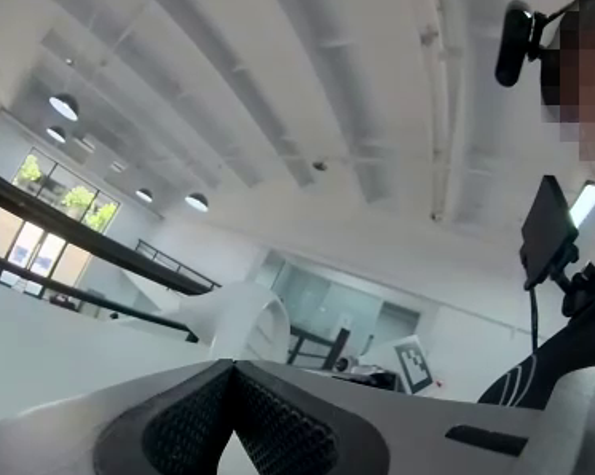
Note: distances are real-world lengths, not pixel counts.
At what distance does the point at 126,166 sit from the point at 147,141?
1269 mm

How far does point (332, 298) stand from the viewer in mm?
6078

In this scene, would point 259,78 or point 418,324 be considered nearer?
point 259,78

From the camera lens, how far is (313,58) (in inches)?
99.18

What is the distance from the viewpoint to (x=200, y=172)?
19.432 ft

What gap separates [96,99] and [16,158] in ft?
9.44

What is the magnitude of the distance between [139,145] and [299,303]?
19.765 feet

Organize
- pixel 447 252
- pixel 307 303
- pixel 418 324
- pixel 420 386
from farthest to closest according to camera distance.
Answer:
pixel 307 303
pixel 418 324
pixel 447 252
pixel 420 386

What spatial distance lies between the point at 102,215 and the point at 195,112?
4.15 meters

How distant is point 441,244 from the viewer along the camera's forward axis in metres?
3.97

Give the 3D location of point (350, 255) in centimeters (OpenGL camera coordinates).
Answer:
(95.2, -32.6, -447.7)

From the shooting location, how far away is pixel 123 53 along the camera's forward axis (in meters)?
2.87

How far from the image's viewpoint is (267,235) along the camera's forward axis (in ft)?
17.37

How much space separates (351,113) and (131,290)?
660.7 centimetres

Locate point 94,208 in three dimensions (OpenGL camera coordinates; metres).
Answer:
(-5.622, 0.914, -5.220)

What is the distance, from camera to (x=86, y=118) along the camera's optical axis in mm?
4316

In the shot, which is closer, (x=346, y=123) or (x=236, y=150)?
(x=346, y=123)

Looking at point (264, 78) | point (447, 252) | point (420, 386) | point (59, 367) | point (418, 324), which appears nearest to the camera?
point (420, 386)

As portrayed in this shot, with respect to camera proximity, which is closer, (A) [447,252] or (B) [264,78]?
(B) [264,78]

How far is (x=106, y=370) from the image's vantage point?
16.25 inches

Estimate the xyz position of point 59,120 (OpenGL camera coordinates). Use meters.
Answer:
(-5.765, 3.180, -3.858)

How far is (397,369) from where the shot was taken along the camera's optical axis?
23.3 cm

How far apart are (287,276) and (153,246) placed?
4.12 meters
